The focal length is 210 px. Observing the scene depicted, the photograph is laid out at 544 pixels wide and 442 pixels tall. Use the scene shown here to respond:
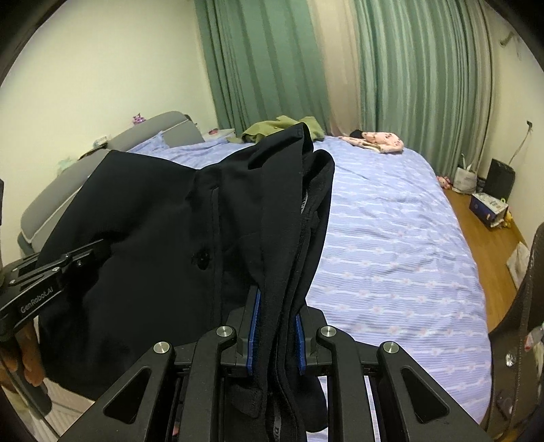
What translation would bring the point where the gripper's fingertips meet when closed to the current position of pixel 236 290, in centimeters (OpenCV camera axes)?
(-2.7, 0.1, 0.4)

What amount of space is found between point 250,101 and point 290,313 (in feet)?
8.242

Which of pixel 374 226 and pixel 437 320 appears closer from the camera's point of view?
pixel 437 320

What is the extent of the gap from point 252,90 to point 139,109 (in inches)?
49.25

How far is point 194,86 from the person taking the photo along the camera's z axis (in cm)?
193.3

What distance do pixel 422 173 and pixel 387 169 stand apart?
22.7cm

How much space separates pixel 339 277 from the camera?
514 mm

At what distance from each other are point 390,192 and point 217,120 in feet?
7.892

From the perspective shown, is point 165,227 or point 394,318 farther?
point 394,318

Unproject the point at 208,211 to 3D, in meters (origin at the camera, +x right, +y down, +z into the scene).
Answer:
(-0.054, -0.018, 0.167)

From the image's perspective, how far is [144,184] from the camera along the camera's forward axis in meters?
0.170

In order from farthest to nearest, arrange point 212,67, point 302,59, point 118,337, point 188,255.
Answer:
point 212,67 > point 302,59 > point 188,255 > point 118,337

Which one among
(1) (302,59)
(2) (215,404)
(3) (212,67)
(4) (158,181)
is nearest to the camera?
(2) (215,404)

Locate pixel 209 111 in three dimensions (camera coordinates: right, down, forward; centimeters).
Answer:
(-83.9, -158.6, 228.5)

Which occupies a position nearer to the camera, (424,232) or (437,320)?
(437,320)

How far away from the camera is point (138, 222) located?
16.2 cm

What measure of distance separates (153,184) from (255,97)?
238.0 centimetres

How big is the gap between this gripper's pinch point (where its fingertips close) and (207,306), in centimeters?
5.3

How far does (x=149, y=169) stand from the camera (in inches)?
6.92

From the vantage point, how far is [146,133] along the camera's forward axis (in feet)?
4.286

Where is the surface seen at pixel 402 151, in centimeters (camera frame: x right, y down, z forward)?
(87.1, -56.3, 115.9)

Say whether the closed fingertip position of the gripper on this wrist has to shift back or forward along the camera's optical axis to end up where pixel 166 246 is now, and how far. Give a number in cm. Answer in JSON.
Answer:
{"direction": "forward", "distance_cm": 3.4}

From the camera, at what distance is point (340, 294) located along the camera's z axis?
47.7 cm

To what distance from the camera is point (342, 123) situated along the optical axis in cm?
187.5

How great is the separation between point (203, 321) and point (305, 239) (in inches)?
3.77

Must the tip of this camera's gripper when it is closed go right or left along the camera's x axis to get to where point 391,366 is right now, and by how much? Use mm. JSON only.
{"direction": "right", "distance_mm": 38}

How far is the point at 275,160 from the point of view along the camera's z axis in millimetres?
138
